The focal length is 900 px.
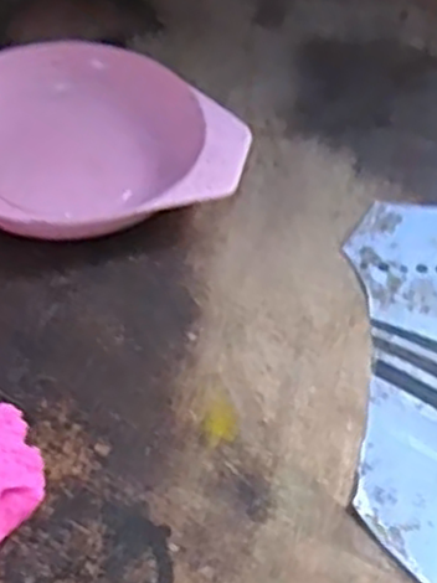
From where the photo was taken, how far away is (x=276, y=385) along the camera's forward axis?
403mm

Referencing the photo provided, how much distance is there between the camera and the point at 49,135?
49.8 centimetres

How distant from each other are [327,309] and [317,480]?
97 millimetres

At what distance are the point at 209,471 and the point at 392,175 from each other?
0.707 ft

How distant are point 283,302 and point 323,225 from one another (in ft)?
0.195

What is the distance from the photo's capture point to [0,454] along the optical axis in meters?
0.330

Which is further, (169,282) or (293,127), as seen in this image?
(293,127)

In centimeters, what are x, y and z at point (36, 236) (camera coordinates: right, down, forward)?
(-8.9, -2.7, 43.4)

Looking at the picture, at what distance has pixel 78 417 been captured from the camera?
0.383 meters

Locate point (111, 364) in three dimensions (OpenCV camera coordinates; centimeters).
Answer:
(-4.9, 3.3, 40.4)

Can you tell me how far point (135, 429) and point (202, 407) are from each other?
0.104 feet

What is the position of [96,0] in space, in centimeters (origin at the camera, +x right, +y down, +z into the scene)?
(-8.5, -19.9, 62.9)

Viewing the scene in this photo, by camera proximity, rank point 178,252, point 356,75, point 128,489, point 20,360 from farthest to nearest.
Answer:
point 356,75, point 178,252, point 20,360, point 128,489

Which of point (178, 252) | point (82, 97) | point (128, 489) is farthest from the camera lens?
point (82, 97)

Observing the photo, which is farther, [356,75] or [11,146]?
[356,75]

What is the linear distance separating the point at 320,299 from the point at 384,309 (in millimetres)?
30

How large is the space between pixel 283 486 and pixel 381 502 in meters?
0.039

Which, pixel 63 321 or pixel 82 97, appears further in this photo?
pixel 82 97

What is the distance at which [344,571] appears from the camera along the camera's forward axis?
343 mm

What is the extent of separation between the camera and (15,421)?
0.343m

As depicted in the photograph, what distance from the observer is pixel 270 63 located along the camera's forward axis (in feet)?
1.860

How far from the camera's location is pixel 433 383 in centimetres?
41.0

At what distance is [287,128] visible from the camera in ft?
1.733
